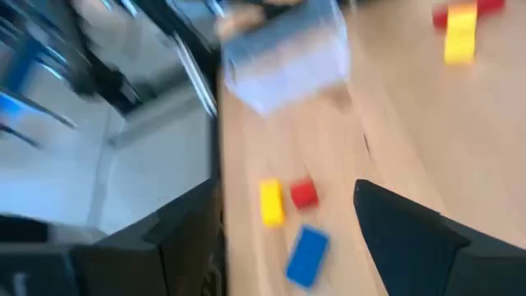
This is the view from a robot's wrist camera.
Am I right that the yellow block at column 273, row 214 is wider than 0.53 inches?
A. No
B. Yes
B
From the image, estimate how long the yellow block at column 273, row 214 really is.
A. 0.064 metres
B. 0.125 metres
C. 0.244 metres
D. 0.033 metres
A
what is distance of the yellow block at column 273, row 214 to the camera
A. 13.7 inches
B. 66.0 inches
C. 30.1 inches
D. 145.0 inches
A
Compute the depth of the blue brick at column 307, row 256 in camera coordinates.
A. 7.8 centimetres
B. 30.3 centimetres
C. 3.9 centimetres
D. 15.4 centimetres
B
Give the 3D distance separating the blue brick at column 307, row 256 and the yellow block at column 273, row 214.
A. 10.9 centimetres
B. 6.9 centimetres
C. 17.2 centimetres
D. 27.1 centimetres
B
